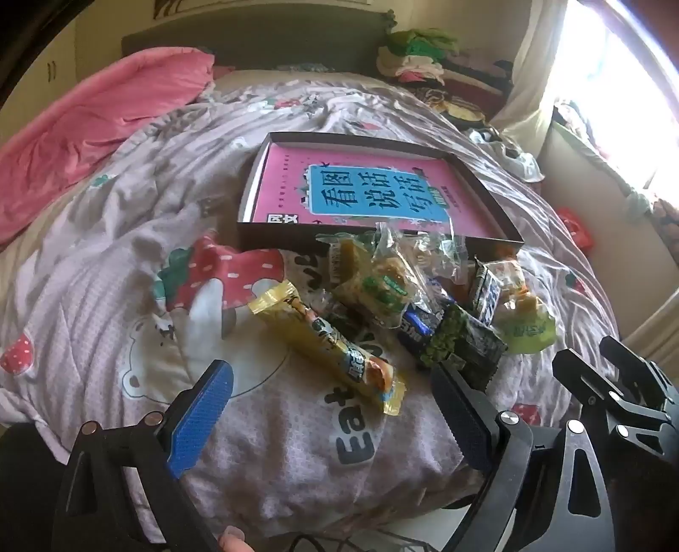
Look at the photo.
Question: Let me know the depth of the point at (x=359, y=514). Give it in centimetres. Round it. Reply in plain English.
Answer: The camera sees the point at (x=359, y=514) at a depth of 15 cm.

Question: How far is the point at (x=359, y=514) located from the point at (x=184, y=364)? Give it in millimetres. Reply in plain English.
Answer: The distance of the point at (x=359, y=514) from the point at (x=184, y=364) is about 172 mm.

